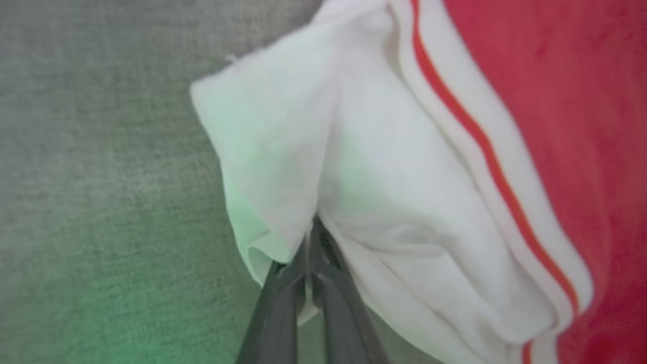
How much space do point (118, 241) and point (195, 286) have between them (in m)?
0.026

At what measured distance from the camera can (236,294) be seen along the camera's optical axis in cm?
8.4

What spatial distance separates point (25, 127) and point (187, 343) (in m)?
0.078

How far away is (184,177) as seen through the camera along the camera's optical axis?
8.0 centimetres

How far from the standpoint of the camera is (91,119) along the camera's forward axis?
0.074 meters

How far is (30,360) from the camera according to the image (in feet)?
0.250

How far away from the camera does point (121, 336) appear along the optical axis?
81mm

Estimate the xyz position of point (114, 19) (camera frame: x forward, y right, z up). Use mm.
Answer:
(72, -58, 45)

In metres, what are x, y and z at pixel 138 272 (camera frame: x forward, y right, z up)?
(0.079, -0.055, -0.027)

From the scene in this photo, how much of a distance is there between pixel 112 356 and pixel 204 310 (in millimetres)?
33

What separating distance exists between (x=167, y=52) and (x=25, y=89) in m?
0.040

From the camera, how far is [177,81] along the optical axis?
7.8cm

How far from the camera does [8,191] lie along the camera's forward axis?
0.072m

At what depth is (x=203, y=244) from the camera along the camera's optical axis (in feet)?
0.268

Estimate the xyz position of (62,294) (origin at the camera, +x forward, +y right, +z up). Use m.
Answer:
(0.078, -0.079, -0.034)

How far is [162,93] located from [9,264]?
6.9 cm

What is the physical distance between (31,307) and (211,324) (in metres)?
0.055

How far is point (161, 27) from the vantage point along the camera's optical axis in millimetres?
75
